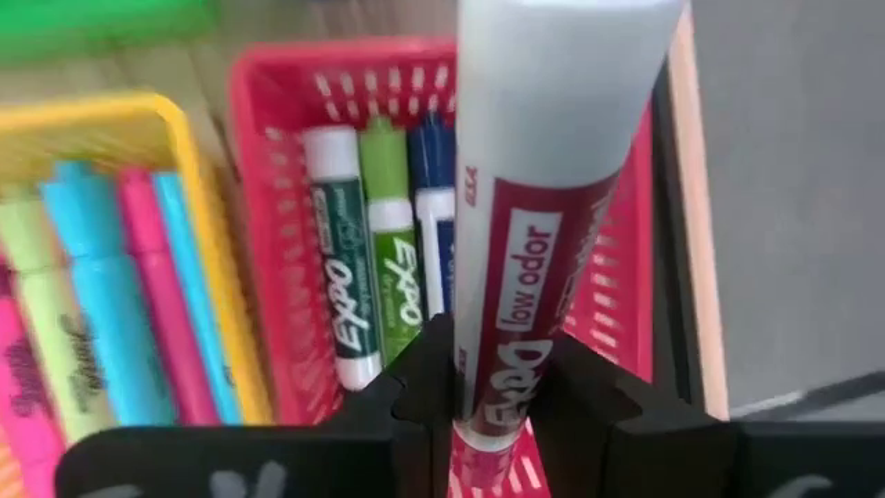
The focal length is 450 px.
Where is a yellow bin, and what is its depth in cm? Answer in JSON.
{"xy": [127, 129], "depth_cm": 11.9}
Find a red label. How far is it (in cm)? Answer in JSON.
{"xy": [545, 219], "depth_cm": 5.2}
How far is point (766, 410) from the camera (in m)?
1.225
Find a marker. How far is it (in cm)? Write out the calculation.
Pixel: (329, 143)
Opposite edges: (324, 260), (368, 255)
Size in pixels = √((368 - 324)² + (260 - 255)²) = 44 px
Physical size ≈ 1.5 cm
Depth = focal length · physical size / size in pixels = 450 · 1.5 / 44 = 15.3 cm
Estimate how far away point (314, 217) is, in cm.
15.6
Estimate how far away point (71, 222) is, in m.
0.132
